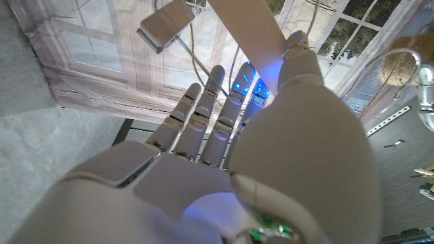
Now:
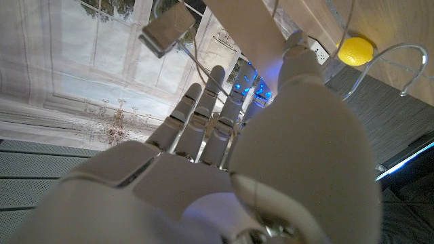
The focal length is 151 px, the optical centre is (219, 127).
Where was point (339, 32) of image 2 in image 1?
out of view
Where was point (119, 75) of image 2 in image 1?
[208, 63]
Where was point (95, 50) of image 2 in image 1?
[191, 43]
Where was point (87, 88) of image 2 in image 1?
[184, 78]
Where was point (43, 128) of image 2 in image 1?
[158, 112]
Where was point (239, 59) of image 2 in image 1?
[339, 21]
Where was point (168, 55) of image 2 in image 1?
hidden
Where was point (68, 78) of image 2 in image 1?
[172, 71]
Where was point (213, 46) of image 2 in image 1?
[305, 12]
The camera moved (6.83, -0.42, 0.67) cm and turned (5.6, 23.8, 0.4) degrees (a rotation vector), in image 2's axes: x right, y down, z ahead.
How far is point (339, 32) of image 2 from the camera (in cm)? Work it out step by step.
Match in image 1: out of view, so can't triangulate
Depth ≈ 44.2 cm
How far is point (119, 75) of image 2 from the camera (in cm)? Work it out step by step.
Match in image 1: (208, 63)
Lens distortion: small, but non-square pixels can throw off triangulation
Depth ≈ 53.7 cm
